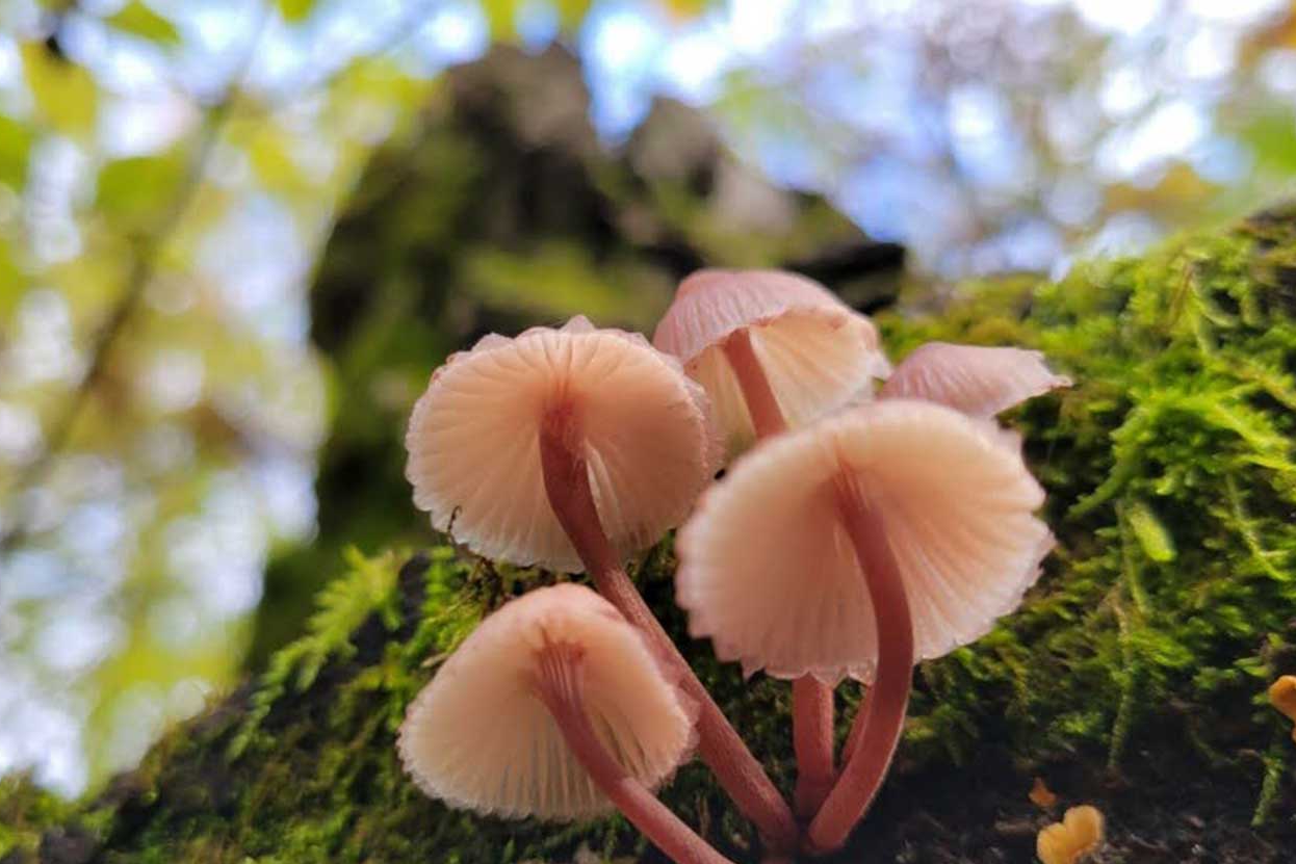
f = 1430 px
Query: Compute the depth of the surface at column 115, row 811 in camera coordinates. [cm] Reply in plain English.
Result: Looks like 11.7 cm.
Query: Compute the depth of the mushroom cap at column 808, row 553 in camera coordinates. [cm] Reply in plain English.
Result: Looks like 9.4 cm.
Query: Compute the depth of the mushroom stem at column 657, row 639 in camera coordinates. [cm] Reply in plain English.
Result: Looks like 9.7 cm.
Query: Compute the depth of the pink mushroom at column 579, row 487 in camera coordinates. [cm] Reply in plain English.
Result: Looks like 10.0 cm.
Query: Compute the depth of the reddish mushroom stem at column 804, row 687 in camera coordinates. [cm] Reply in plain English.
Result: Looks like 9.4 cm.
